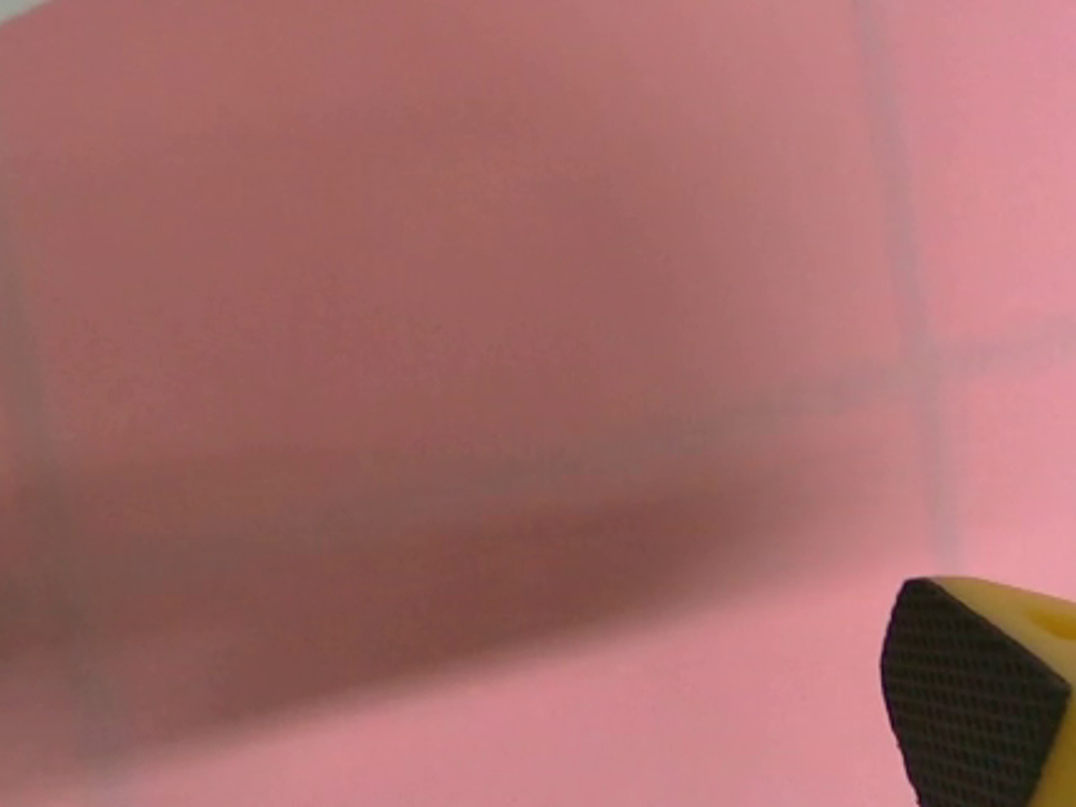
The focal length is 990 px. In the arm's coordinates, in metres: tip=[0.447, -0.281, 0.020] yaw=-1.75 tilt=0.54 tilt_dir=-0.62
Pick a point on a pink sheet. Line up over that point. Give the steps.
Pink sheet: at (415, 356)
Going straight down, the gripper lands at: (386, 586)
Gap right in the image ≈ 0.003 m
Gap up in the image ≈ 0.025 m
Image right, in the arm's axes = (cos(yaw), sin(yaw)) = (cos(-1.75), sin(-1.75)) = (-0.178, -0.984)
Image up, in the arm's axes = (-sin(yaw), cos(yaw)) = (0.984, -0.178)
Move = gap right × image right + gap up × image up = 0.003 × (-0.178, -0.984) + 0.025 × (0.984, -0.178) = (0.024, -0.007) m
Target = tip + move = (0.447, -0.281) + (0.024, -0.007) = (0.471, -0.288) m
Length of the move = √(0.024² + (-0.007)²) = 0.025 m
Lined up before moving (within 0.02 m)? 0.025 ≥ 0.02, so no
